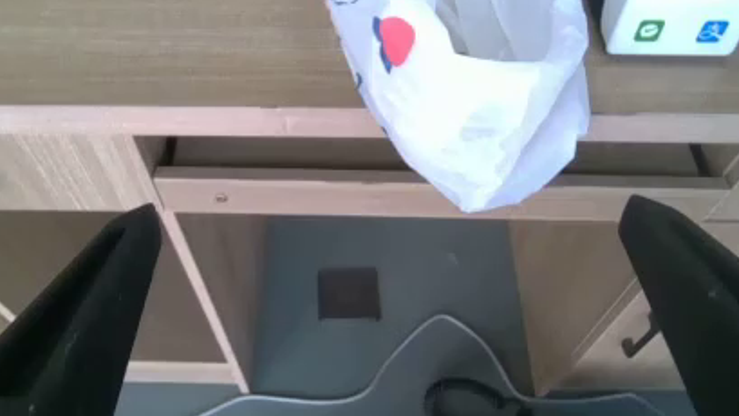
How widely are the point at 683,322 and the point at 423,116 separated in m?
0.258

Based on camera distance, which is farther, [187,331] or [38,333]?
[187,331]

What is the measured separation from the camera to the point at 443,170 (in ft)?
1.251

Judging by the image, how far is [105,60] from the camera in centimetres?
47.7

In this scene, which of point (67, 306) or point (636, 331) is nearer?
point (67, 306)

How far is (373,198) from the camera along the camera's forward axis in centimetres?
56.5

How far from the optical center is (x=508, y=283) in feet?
4.003

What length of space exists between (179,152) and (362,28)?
0.264m

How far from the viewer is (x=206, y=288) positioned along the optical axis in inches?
29.56

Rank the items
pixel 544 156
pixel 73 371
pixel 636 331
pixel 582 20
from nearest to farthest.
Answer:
pixel 73 371 → pixel 544 156 → pixel 582 20 → pixel 636 331

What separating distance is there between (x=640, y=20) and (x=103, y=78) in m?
0.408

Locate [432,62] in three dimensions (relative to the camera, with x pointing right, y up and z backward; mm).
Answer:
(33, 77, -337)

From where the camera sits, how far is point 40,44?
0.486 metres

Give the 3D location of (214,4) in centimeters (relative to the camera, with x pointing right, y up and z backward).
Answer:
(-13.3, 17.1, -52.3)

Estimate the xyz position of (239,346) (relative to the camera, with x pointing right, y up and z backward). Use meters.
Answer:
(-0.211, -0.226, -0.968)

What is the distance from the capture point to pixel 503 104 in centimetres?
35.4

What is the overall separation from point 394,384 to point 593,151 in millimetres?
650

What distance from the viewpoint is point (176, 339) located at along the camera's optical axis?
3.248ft

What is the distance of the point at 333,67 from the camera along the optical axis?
1.577 ft

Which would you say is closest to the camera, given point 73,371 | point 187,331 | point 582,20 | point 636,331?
point 73,371

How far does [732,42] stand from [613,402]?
0.779 meters

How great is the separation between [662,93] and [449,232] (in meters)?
0.823

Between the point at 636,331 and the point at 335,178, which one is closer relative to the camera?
the point at 335,178
